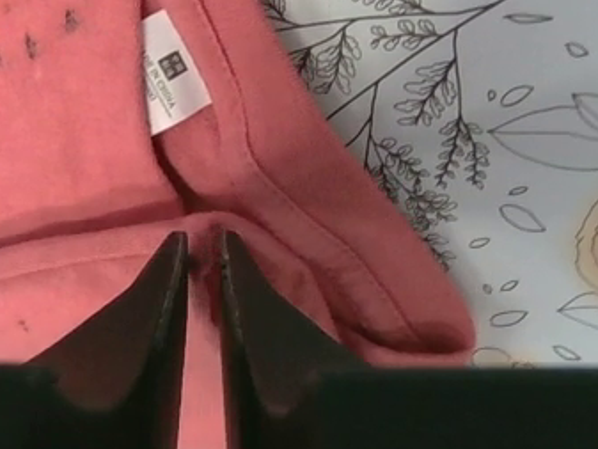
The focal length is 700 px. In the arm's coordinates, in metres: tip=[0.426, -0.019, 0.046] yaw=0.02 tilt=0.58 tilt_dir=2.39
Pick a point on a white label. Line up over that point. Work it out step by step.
White label: at (167, 73)
Going straight down, the gripper lands at: (237, 204)
Offset right in the picture ≈ -0.020 m
Offset up in the picture ≈ 0.027 m
Picture right, in the arm's axes = (cos(yaw), sin(yaw)) = (cos(0.02), sin(0.02)) = (1.000, 0.020)
Picture up, in the arm's axes = (-sin(yaw), cos(yaw)) = (-0.020, 1.000)
Move = offset right × picture right + offset up × picture up = -0.020 × (1.000, 0.020) + 0.027 × (-0.020, 1.000) = (-0.021, 0.027) m
New position = tip + move = (0.426, -0.019) + (-0.021, 0.027) = (0.405, 0.008) m
Distance to move = √((-0.021)² + 0.027²) = 0.034 m
Lined up to begin with (within 0.02 m)? 0.034 ≥ 0.02, so no
